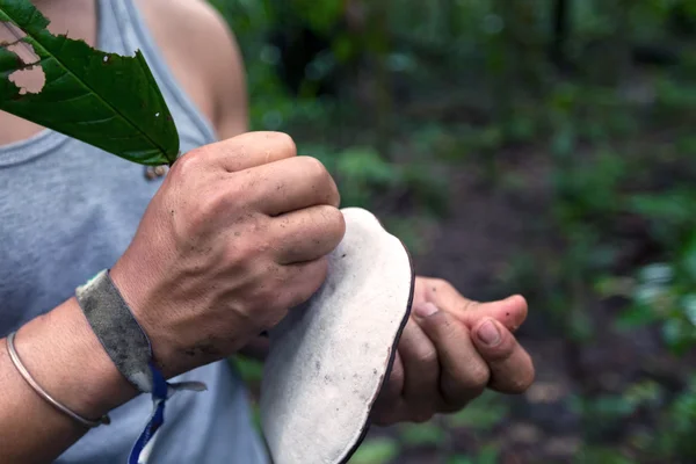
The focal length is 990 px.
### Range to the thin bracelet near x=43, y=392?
The depth is 18.9 in.

